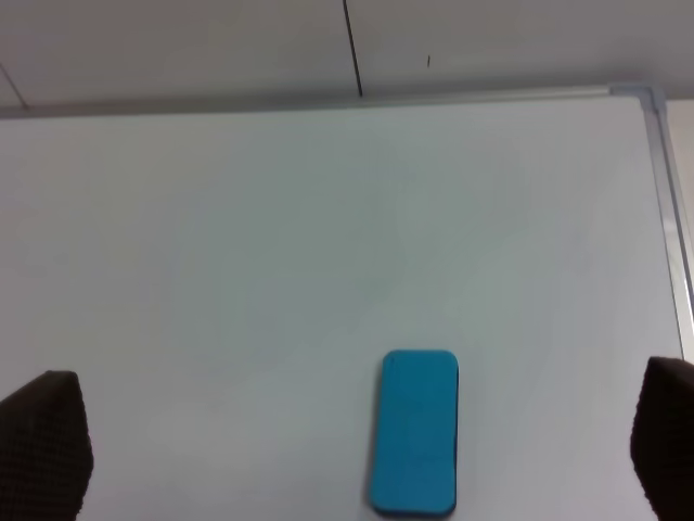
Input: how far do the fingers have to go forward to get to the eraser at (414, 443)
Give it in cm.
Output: 24.8
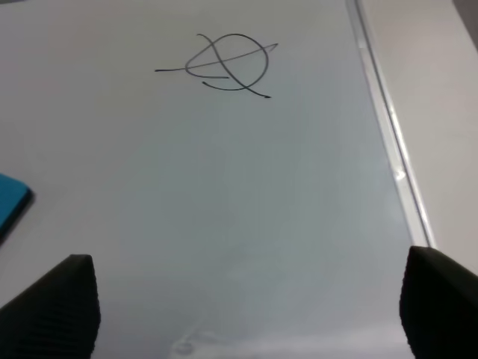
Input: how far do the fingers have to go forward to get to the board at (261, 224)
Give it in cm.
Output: 26.1
